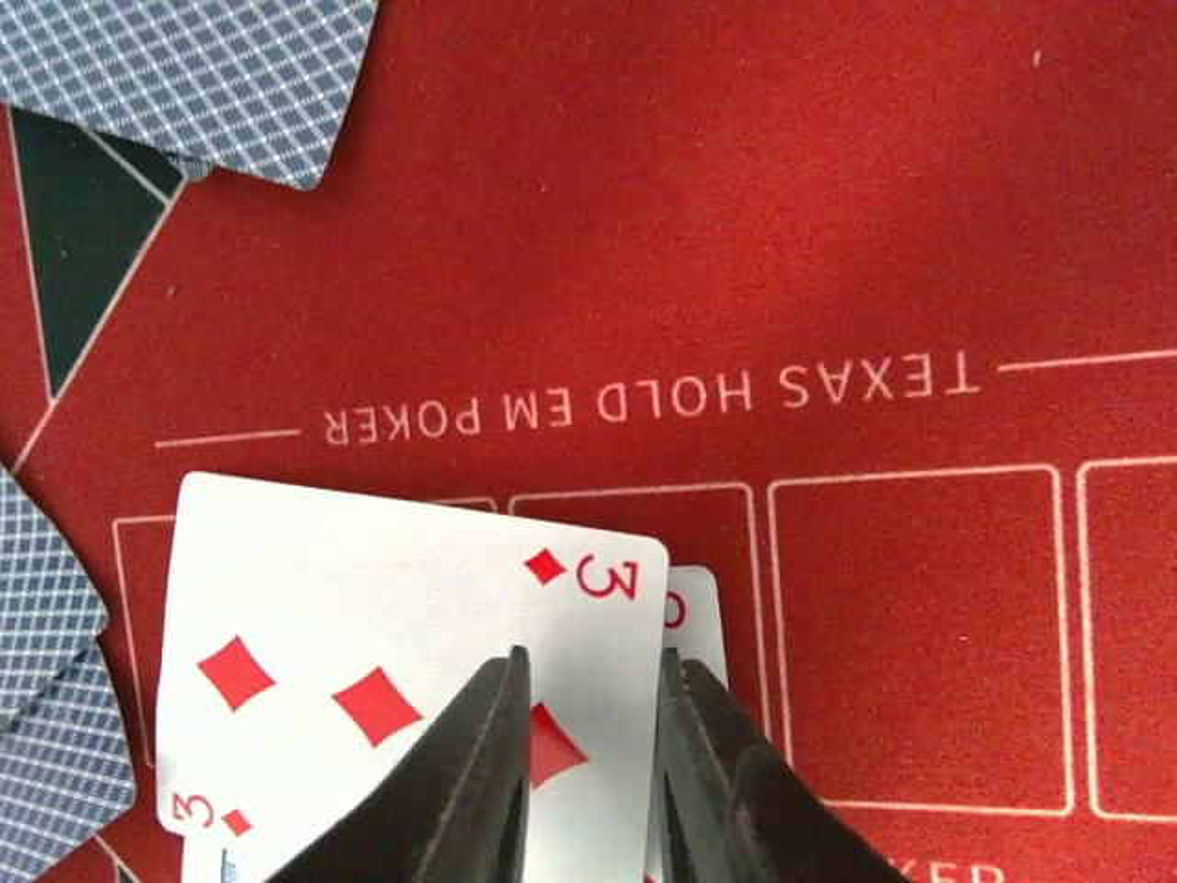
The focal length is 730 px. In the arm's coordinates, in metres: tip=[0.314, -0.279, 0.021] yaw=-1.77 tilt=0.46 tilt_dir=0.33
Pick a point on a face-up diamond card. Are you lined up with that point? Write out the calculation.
Face-up diamond card: pixel (692, 633)
Where the gripper would land: (606, 679)
Error right in the picture ≈ 0.012 m
Error up in the picture ≈ 0.007 m
Picture right, in the arm's axes = (cos(yaw), sin(yaw)) = (cos(-1.77), sin(-1.77)) = (-0.198, -0.980)
Picture up, in the arm's axes = (-sin(yaw), cos(yaw)) = (0.980, -0.198)
Move = error right × picture right + error up × picture up = 0.012 × (-0.198, -0.980) + 0.007 × (0.980, -0.198) = (0.004, -0.013) m
New position = tip + move = (0.314, -0.279) + (0.004, -0.013) = (0.318, -0.292) m
Length of the move = √(0.004² + (-0.013)²) = 0.014 m
Lined up (within 0.02 m)? 0.014 < 0.02, so yes
